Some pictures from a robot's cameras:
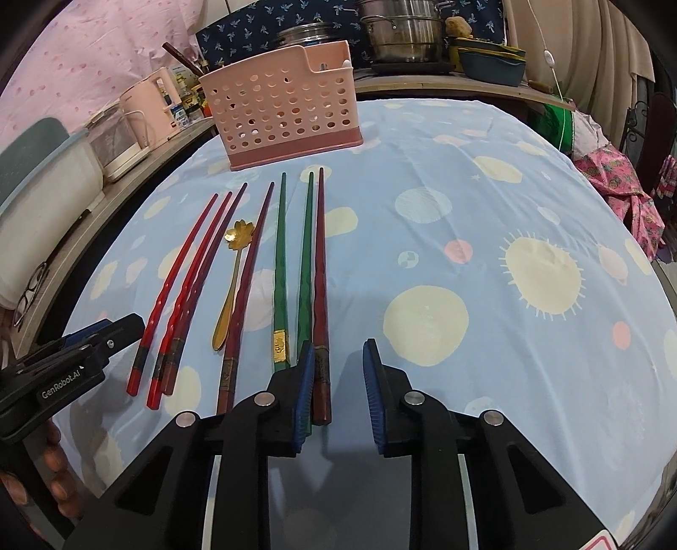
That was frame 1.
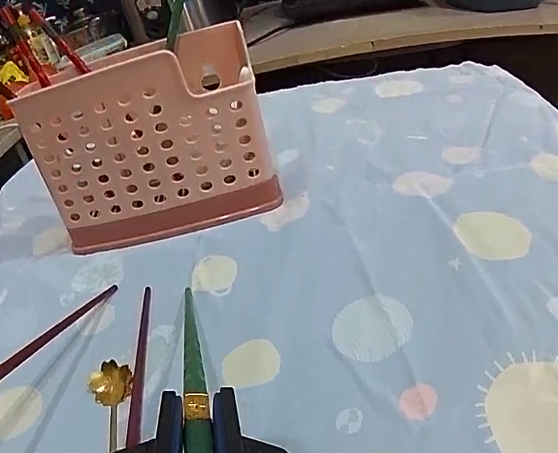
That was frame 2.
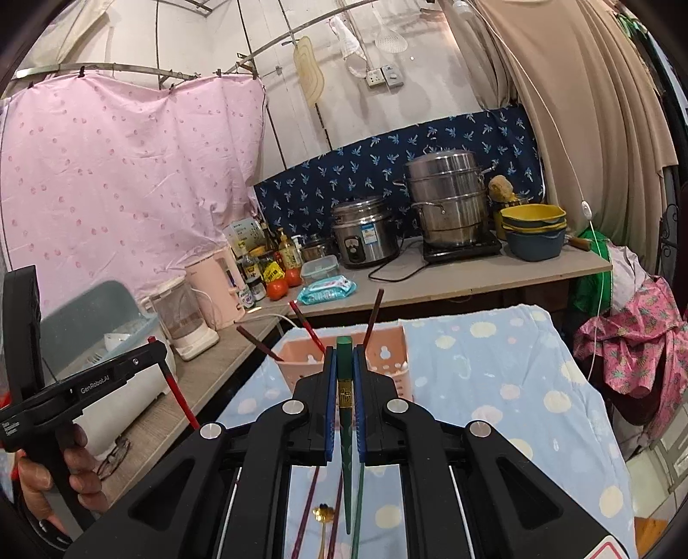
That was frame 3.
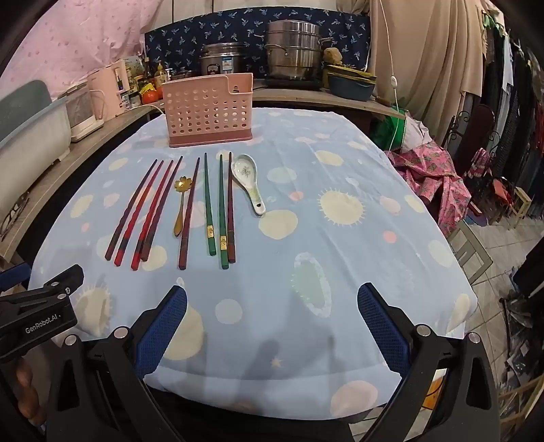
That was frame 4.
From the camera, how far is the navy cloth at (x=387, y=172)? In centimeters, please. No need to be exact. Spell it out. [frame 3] one hundred fourteen centimetres
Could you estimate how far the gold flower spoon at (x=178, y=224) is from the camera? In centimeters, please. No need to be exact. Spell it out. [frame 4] twenty-five centimetres
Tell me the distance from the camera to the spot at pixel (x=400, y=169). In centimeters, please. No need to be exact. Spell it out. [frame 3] one hundred twelve centimetres
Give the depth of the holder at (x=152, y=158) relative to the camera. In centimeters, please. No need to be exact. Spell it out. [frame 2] thirty-seven centimetres
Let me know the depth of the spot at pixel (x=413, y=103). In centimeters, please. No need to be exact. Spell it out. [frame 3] one hundred five centimetres
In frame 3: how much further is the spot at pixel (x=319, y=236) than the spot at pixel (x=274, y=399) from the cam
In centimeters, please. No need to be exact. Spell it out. eighty-five centimetres
